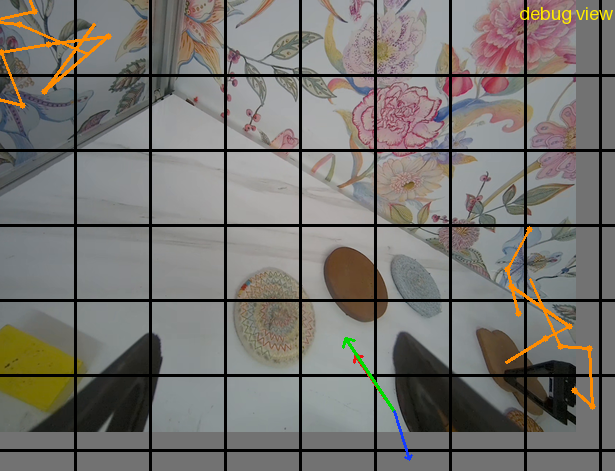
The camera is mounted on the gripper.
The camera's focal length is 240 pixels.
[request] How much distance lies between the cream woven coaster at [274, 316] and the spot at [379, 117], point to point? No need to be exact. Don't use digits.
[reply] Thirty-eight centimetres.
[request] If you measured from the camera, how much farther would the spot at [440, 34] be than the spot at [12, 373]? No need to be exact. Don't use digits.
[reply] Twenty-two centimetres.
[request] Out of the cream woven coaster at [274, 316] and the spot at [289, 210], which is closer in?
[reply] The cream woven coaster at [274, 316].
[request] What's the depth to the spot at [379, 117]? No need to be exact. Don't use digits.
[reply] Forty-six centimetres.
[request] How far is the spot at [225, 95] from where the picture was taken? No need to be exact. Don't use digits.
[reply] Forty-nine centimetres.
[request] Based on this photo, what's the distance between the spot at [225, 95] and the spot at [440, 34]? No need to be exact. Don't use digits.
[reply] Thirty-eight centimetres.
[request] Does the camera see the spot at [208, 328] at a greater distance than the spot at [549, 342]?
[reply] Nope.
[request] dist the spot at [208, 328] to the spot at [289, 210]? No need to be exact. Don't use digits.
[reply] Twenty-two centimetres.
